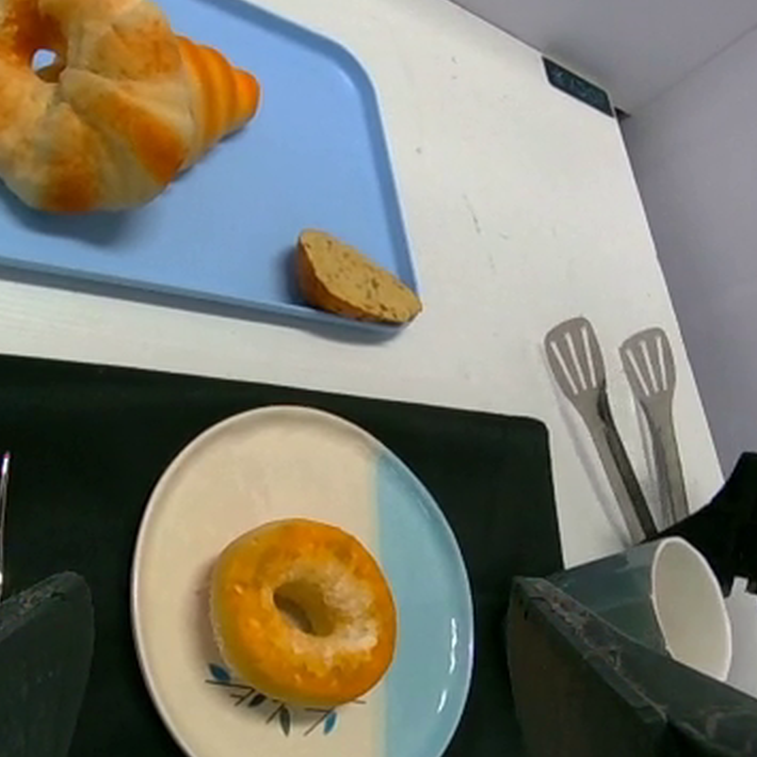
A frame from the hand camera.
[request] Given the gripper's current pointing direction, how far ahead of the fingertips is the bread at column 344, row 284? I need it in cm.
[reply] 32.2
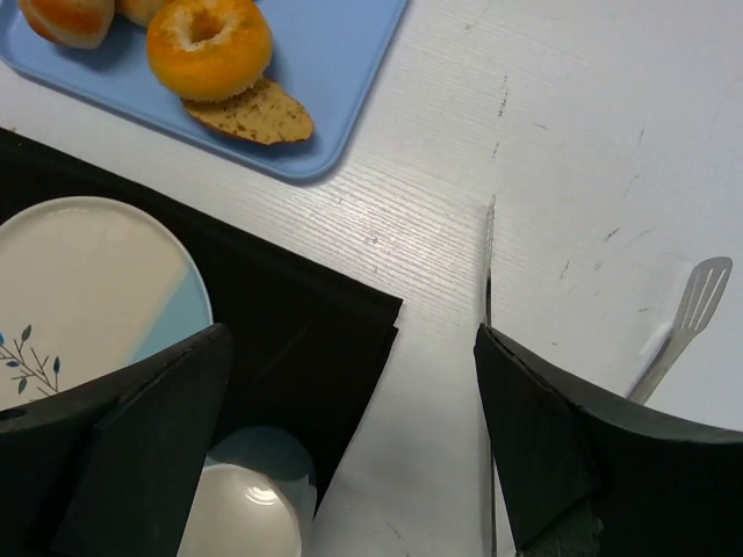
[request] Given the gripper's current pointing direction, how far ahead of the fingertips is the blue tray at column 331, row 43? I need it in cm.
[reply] 28.9
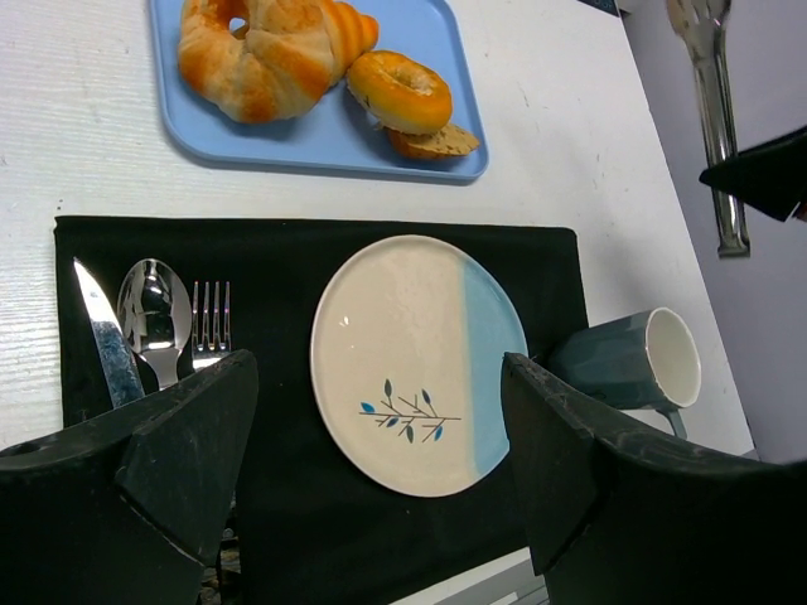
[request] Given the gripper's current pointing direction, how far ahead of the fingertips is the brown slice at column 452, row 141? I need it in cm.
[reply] 33.0
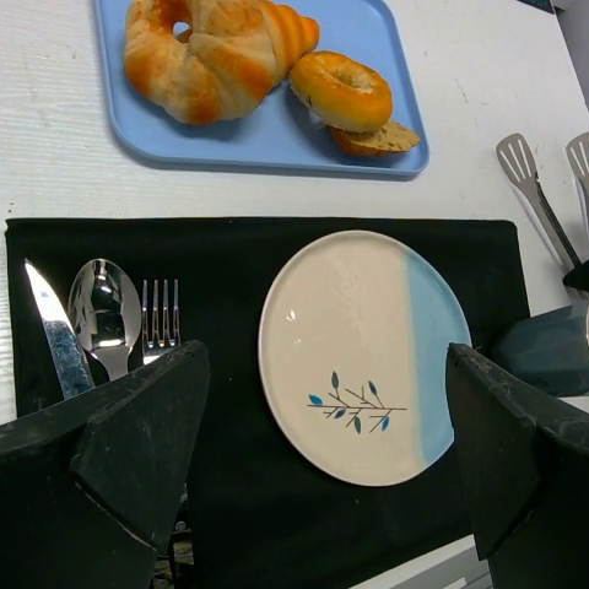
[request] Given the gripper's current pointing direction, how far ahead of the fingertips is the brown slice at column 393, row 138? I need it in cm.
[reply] 32.9
